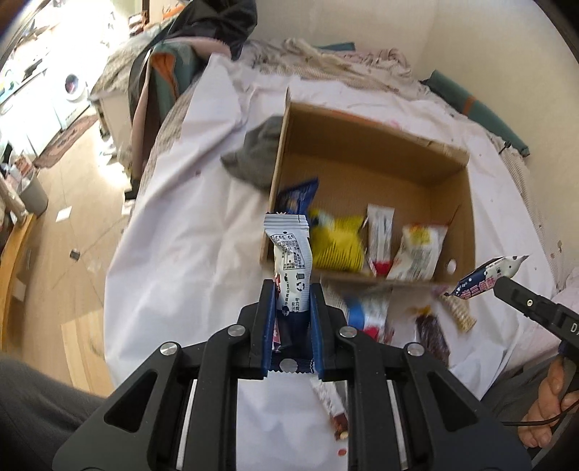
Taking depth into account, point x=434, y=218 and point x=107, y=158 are 164.7 centimetres apart.
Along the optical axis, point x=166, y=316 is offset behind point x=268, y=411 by 3.8 centimetres.
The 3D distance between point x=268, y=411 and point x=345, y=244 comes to 21.7 centimetres.
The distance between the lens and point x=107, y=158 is 101.6 centimetres.
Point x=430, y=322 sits 26.1 centimetres from the camera.
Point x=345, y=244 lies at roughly 26.3 centimetres from the camera.
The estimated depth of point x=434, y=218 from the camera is 33.3 centimetres.
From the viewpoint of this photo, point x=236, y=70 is 46.3 centimetres away.
